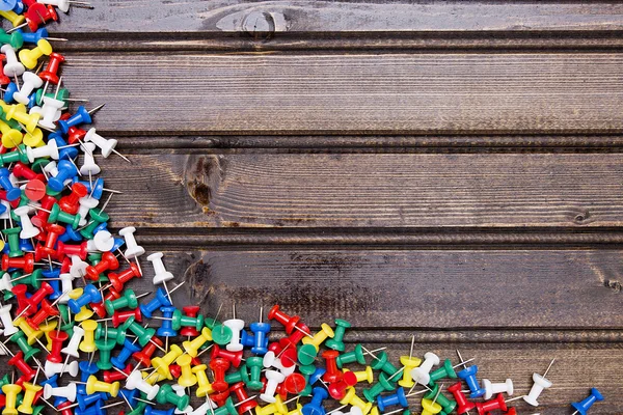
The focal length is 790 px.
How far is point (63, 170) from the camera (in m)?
0.334
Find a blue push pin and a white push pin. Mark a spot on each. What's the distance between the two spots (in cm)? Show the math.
Blue push pin: pixel (470, 379), depth ≈ 33.8 cm
White push pin: pixel (160, 271), depth ≈ 33.8 cm
Offset in the image plane ≈ 14.1 cm
Depth offset = 33.8 - 33.8 = 0.0 cm
Distance = sqrt(offset in the image plane^2 + depth offset^2) = sqrt(14.1^2 + 0.0^2) = 14.1 cm
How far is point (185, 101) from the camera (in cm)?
34.3
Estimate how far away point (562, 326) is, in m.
0.342
